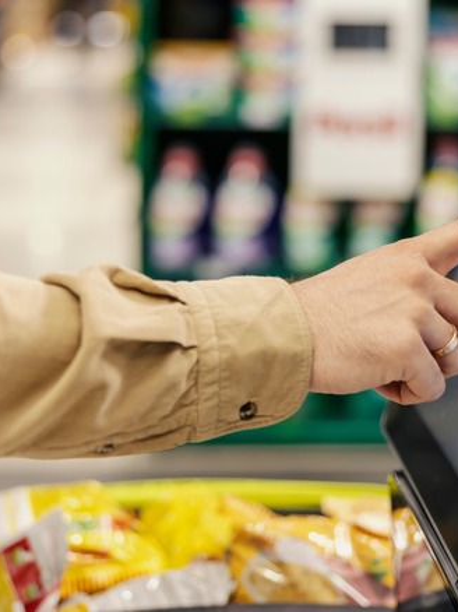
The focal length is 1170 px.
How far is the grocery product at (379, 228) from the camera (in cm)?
404.7
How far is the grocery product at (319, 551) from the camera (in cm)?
140.7
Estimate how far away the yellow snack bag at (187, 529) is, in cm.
152.1
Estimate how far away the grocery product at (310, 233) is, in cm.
402.0
